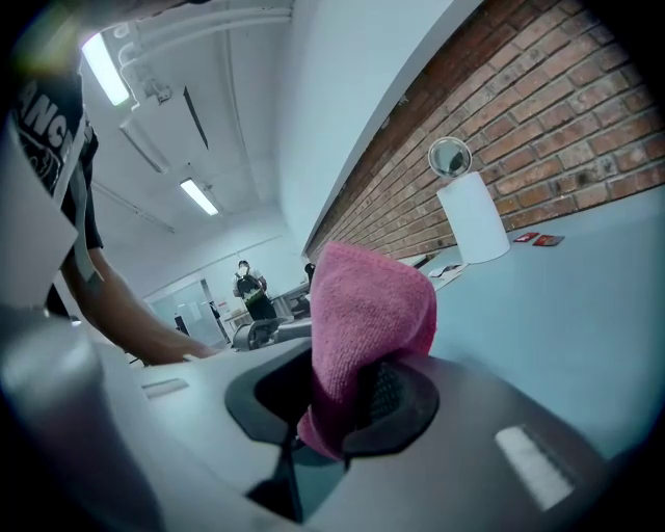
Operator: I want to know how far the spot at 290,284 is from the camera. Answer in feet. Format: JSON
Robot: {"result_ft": 11.9}
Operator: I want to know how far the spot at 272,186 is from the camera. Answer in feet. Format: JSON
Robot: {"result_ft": 10.8}
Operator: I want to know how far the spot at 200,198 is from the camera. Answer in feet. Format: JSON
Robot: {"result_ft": 6.9}
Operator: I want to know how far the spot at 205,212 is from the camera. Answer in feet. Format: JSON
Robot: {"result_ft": 10.0}
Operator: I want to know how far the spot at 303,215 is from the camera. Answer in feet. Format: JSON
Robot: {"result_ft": 6.9}
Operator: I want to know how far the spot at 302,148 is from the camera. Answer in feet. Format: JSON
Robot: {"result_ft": 4.1}
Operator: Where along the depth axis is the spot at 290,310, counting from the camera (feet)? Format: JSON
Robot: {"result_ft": 10.5}
